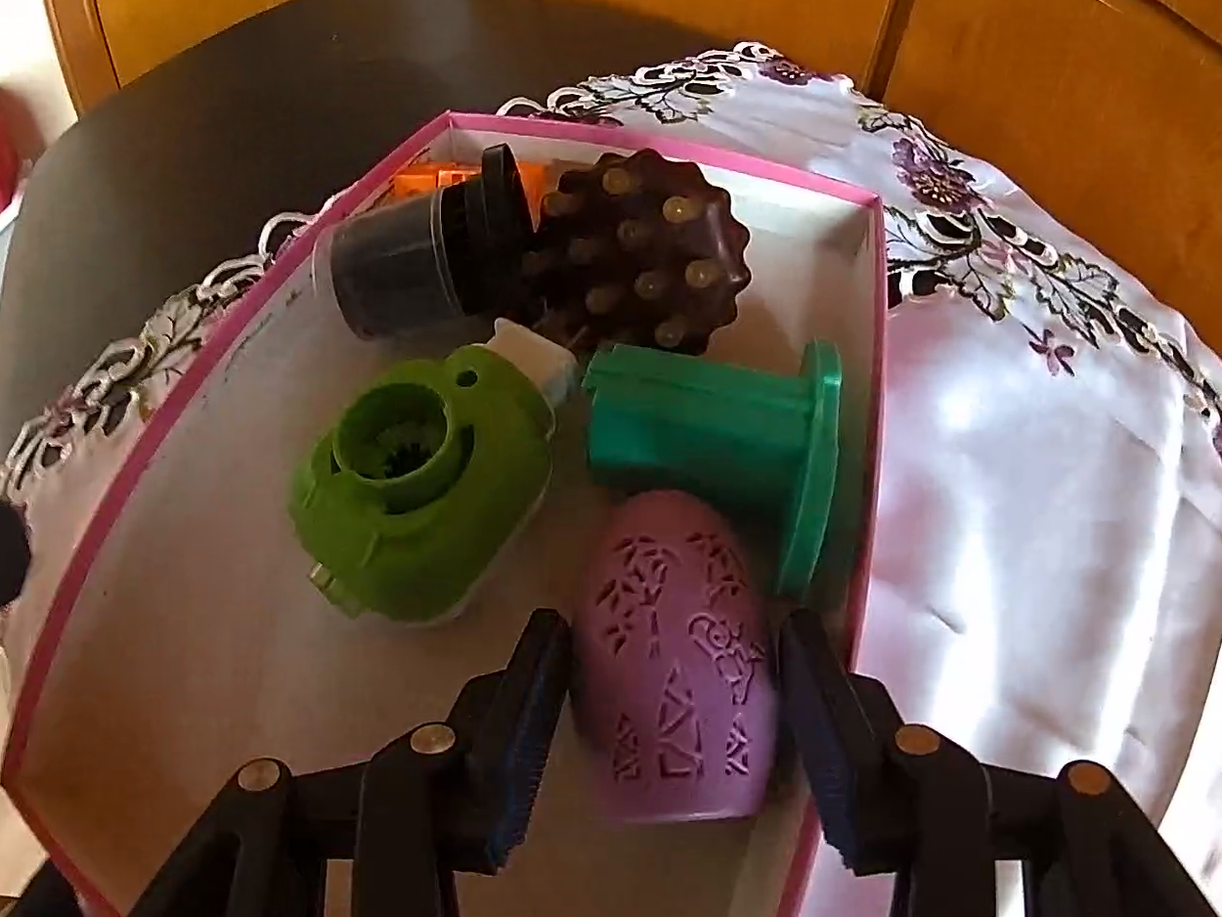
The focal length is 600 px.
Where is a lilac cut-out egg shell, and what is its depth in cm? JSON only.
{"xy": [673, 697], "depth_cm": 10.2}
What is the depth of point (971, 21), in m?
0.274
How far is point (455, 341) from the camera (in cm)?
17.9
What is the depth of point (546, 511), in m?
0.153
